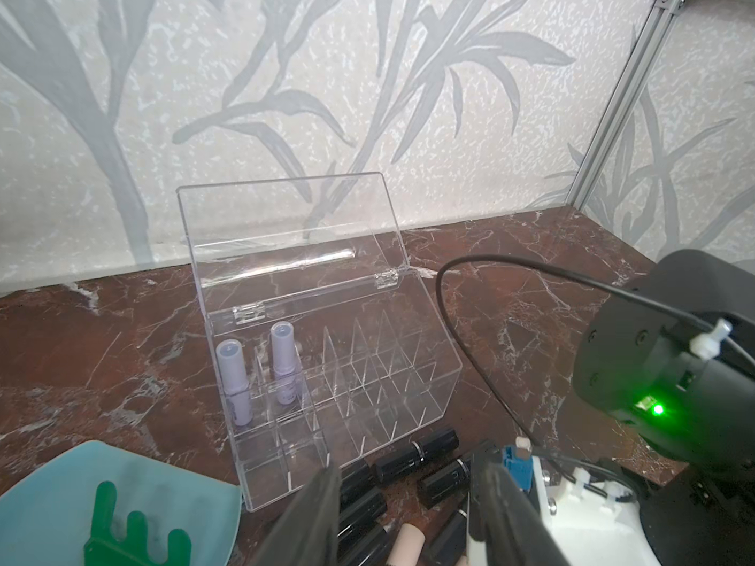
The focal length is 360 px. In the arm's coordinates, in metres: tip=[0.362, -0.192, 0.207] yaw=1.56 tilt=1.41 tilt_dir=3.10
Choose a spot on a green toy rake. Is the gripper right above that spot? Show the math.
Green toy rake: pixel (130, 545)
Where the gripper would land: below the picture
Offset right in the picture ≈ -0.140 m
Offset up in the picture ≈ 0.041 m
Picture right, in the arm's axes = (cos(yaw), sin(yaw)) = (cos(1.56), sin(1.56)) = (0.011, 1.000)
Picture up, in the arm's axes = (-sin(yaw), cos(yaw)) = (-1.000, 0.011)
Move = offset right × picture right + offset up × picture up = -0.140 × (0.011, 1.000) + 0.041 × (-1.000, 0.011) = (-0.043, -0.140) m
New position = tip + move = (0.362, -0.192) + (-0.043, -0.140) = (0.319, -0.332) m
Length of the move = √((-0.043)² + (-0.140)²) = 0.146 m
Lined up (within 0.02 m)? 0.146 ≥ 0.02, so no
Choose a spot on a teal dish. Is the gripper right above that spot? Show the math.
Teal dish: pixel (37, 517)
Where the gripper would land: below the picture
Offset right in the picture ≈ -0.207 m
Offset up in the picture ≈ 0.055 m
Picture right, in the arm's axes = (cos(yaw), sin(yaw)) = (cos(1.56), sin(1.56)) = (0.011, 1.000)
Picture up, in the arm's axes = (-sin(yaw), cos(yaw)) = (-1.000, 0.011)
Move = offset right × picture right + offset up × picture up = -0.207 × (0.011, 1.000) + 0.055 × (-1.000, 0.011) = (-0.057, -0.206) m
New position = tip + move = (0.362, -0.192) + (-0.057, -0.206) = (0.305, -0.398) m
Length of the move = √((-0.057)² + (-0.206)²) = 0.214 m
Lined up (within 0.02 m)? 0.214 ≥ 0.02, so no
